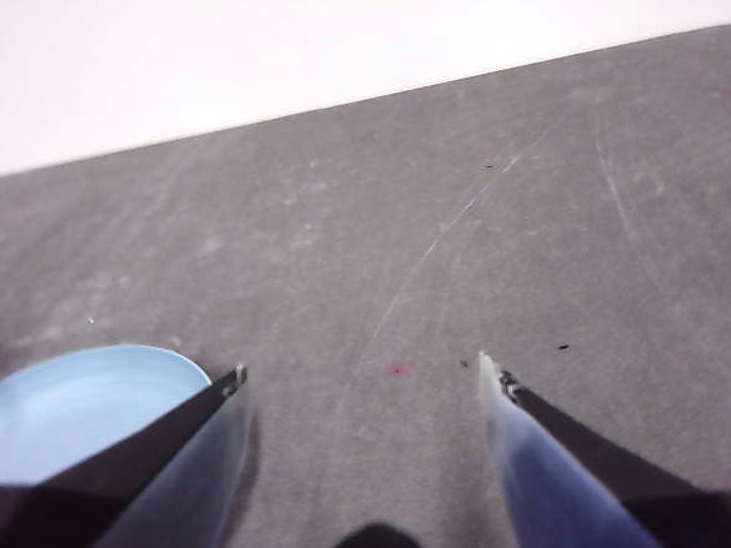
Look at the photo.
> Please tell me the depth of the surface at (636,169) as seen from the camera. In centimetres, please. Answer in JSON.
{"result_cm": 43.5}
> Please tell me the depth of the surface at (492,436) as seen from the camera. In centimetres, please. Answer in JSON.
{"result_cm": 11.8}
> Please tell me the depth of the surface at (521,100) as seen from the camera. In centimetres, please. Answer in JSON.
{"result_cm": 61.1}
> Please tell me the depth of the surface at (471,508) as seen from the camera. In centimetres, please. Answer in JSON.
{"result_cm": 23.4}
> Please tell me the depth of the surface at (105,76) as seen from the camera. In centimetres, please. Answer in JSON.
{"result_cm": 74.0}
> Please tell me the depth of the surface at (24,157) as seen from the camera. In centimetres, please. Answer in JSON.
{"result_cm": 79.5}
